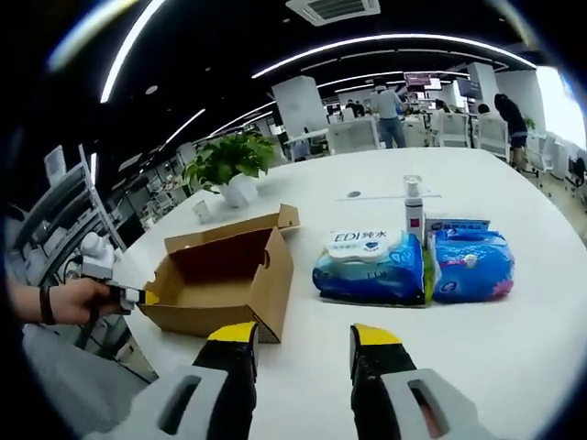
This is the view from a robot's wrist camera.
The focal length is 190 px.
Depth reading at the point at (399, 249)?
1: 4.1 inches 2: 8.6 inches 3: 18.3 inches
2: 8.6 inches

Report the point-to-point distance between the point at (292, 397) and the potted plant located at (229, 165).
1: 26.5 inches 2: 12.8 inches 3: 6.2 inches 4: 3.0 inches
1: 26.5 inches

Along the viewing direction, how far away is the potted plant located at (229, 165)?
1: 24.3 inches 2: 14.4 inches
1: 24.3 inches

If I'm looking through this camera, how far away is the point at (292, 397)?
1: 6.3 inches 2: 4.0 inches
1: 6.3 inches

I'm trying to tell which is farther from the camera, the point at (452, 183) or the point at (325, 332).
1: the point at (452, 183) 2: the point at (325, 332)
1: the point at (452, 183)

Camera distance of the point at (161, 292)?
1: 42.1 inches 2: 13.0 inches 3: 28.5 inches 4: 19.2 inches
2: 13.0 inches

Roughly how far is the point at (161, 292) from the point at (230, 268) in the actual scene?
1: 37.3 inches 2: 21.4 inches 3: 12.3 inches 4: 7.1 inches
4: 7.1 inches

